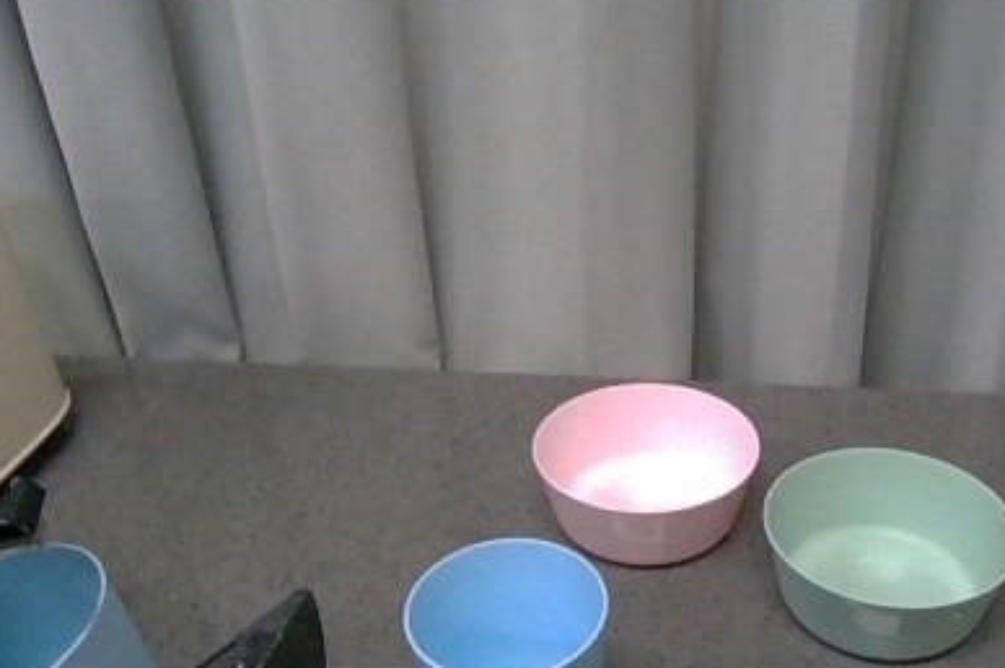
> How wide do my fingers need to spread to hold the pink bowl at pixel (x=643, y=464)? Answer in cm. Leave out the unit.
11.3
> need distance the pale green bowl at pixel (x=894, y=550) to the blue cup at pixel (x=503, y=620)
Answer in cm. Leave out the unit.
21.7
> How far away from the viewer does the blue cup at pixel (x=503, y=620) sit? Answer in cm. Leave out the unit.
43.9
